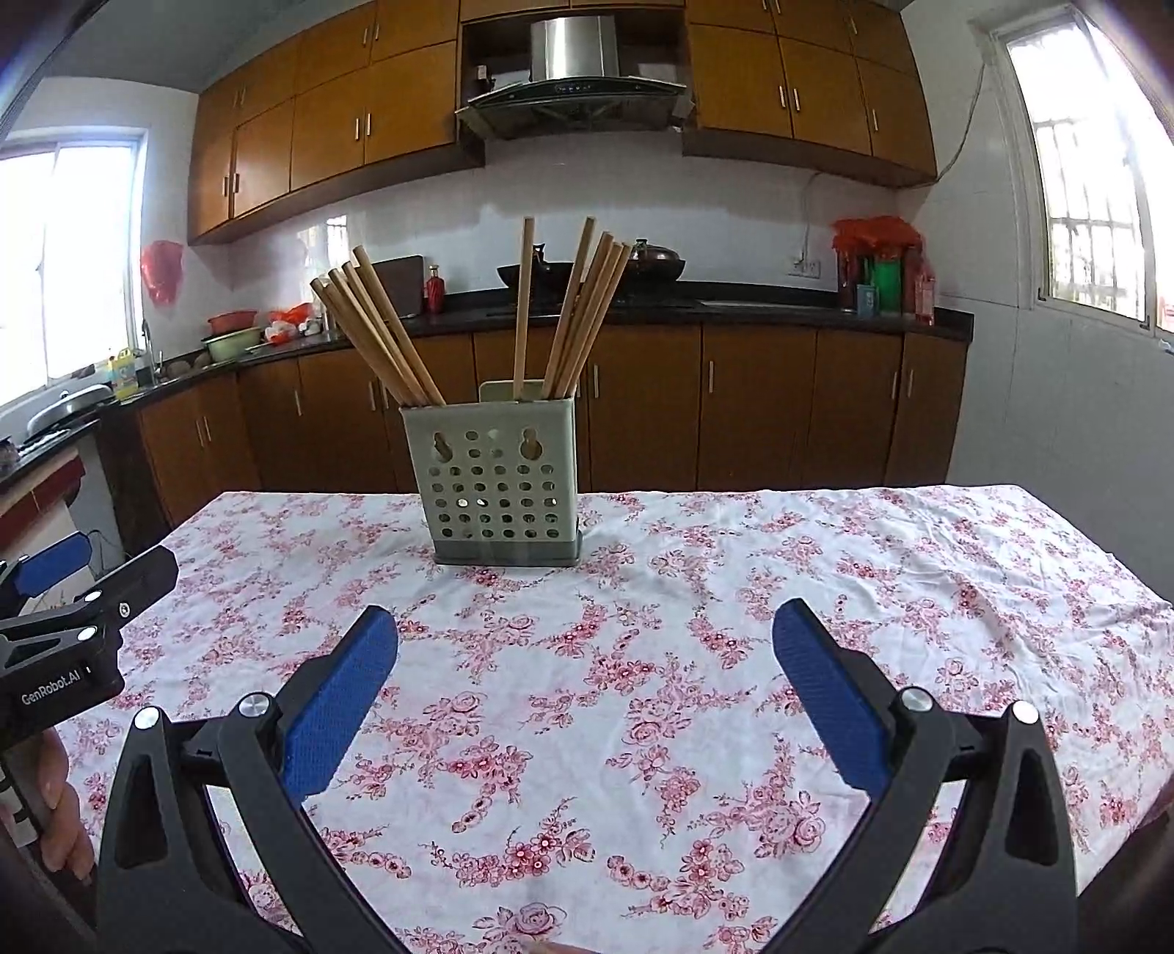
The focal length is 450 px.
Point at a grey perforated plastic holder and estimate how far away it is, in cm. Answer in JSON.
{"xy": [495, 465], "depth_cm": 33.7}
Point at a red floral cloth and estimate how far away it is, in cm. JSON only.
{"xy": [585, 756], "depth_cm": 20.5}
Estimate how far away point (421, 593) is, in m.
0.34
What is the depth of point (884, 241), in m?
1.44
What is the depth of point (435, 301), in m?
1.83
